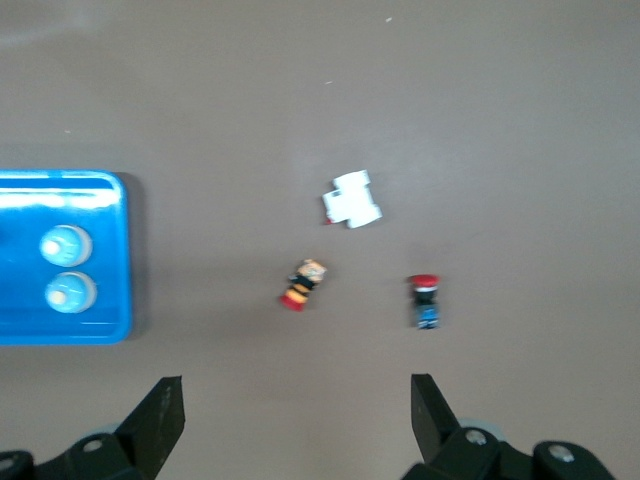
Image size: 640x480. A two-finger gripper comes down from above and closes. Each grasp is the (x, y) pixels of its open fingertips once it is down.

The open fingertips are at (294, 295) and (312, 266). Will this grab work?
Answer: No

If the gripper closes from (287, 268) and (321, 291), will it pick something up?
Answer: Yes

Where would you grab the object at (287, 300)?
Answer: [[287, 272], [317, 291]]

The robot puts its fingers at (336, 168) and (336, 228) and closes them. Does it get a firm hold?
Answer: Yes

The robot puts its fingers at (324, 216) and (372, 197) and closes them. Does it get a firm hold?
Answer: Yes

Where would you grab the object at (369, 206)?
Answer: [[344, 171], [352, 230]]

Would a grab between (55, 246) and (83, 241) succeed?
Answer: No

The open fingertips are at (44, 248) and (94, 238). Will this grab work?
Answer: Yes

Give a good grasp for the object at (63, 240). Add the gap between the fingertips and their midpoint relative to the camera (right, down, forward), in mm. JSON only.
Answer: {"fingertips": [[66, 268], [76, 222]], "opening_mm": 73, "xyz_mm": [-383, 6, 585]}

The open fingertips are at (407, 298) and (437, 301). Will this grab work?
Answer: Yes

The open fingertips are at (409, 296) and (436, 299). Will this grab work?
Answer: Yes

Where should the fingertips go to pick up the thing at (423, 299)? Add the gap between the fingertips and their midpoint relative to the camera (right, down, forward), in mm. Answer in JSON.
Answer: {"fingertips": [[407, 300], [438, 299]], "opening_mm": 48, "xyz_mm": [155, 90, 597]}

